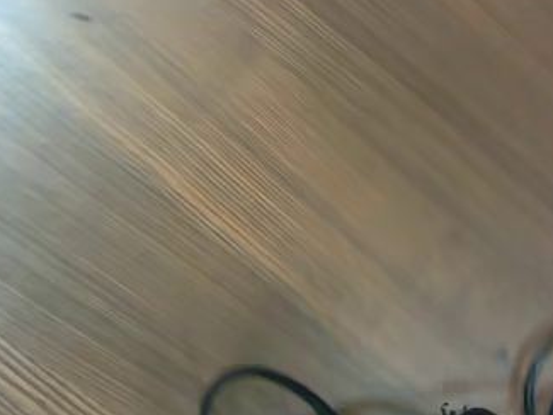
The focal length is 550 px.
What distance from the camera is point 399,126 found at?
0.35m

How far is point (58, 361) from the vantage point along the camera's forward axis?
0.973 ft

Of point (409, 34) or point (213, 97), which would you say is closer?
point (213, 97)

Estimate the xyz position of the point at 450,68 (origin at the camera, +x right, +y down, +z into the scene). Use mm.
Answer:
(103, -83, 355)

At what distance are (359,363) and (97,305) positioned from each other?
0.16m

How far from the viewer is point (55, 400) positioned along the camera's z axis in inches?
11.70

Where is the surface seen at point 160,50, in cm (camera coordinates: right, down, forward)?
(-6.5, -8.7, 30.5)

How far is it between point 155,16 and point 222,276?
15.1cm

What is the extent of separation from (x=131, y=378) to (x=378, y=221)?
0.573ft

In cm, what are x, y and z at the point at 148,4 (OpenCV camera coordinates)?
(-7.1, -11.2, 30.3)

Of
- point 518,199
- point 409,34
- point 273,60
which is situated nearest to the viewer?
point 273,60

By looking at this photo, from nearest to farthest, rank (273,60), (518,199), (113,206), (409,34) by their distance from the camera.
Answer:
1. (113,206)
2. (273,60)
3. (409,34)
4. (518,199)

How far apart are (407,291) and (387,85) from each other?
0.413 feet

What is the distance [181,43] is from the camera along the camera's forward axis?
309 millimetres

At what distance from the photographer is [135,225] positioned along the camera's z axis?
30.6cm

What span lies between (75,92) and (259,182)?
0.377 ft

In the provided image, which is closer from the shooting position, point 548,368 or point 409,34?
point 409,34

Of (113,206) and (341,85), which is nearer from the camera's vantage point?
(113,206)

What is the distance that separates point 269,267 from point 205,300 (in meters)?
0.04

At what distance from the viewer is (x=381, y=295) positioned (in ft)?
1.15

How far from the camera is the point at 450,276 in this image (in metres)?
0.36

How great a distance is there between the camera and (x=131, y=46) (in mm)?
301

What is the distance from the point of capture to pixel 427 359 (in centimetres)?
36.1
